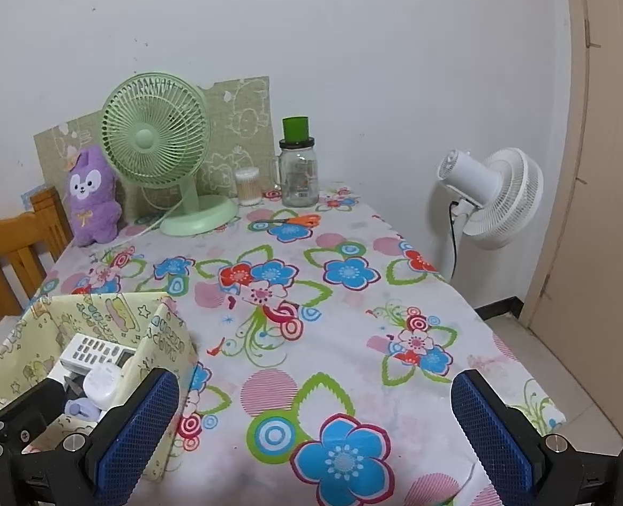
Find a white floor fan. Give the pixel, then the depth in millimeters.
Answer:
[493,197], 732 millimeters

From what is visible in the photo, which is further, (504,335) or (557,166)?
(504,335)

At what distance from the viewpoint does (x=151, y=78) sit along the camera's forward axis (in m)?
0.440

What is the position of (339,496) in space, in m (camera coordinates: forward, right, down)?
(0.205, 0.022, 0.188)

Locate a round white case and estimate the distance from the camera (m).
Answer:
(102,383), 0.240 m

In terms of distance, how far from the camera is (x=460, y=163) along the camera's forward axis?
0.714 meters

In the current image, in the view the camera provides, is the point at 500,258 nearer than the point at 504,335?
Yes

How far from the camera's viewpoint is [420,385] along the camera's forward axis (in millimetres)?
292

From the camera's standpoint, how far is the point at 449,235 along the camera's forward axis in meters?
1.017

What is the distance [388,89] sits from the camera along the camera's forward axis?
74.6 cm

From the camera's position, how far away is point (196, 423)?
26.9 cm

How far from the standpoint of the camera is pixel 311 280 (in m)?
0.459

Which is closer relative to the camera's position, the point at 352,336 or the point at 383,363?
the point at 383,363

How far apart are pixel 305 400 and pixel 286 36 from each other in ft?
2.361

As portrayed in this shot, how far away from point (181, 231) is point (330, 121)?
16.90 inches

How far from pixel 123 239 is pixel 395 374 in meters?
0.612

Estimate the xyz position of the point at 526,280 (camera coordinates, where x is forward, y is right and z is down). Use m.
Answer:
(1.222, 0.943, 0.103)

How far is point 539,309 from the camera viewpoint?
1177mm

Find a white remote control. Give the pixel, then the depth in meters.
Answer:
(94, 350), 0.292 meters

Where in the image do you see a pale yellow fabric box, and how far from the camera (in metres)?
(167,339), 0.269 metres

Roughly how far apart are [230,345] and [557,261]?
1276 mm
